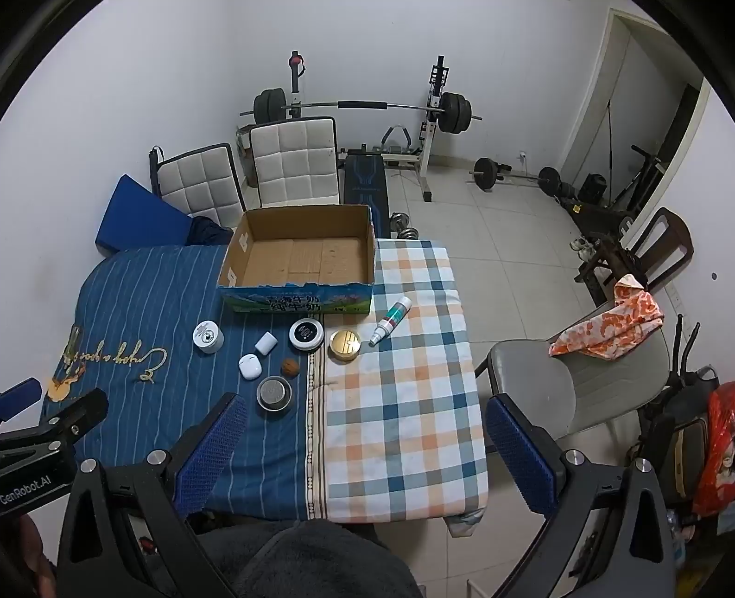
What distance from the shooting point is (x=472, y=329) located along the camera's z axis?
1.544m

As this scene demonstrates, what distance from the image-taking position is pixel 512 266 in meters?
1.851

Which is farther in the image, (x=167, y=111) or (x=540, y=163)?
(x=540, y=163)

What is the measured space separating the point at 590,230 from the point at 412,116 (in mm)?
2002

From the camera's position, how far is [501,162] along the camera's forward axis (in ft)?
8.072

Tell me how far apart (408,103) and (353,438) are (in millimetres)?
2378

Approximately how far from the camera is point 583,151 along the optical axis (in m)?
2.103

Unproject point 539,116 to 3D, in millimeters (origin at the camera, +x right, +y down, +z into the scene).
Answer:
(1621, -1756, 1943)

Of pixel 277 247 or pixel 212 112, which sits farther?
pixel 212 112

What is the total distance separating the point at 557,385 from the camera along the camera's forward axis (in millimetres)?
914

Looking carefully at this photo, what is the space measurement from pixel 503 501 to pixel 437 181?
7.924 feet

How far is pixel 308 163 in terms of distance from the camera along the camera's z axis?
1272 millimetres

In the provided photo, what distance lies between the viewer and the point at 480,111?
1997 millimetres

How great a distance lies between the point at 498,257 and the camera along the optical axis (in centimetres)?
188.8

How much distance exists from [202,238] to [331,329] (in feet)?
2.917

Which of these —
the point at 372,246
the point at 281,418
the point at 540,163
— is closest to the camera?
the point at 281,418

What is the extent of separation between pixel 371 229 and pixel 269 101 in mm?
1641

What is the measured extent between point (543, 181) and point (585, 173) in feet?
2.083

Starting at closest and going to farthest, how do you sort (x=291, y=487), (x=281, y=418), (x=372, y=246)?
1. (x=291, y=487)
2. (x=281, y=418)
3. (x=372, y=246)

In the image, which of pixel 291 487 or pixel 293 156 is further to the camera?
pixel 293 156

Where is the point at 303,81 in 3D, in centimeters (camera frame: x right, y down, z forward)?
(-48.4, -168.8, 170.6)

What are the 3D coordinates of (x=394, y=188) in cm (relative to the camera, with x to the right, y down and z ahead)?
(22.1, -90.1, 222.0)

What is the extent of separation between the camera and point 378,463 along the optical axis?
509mm
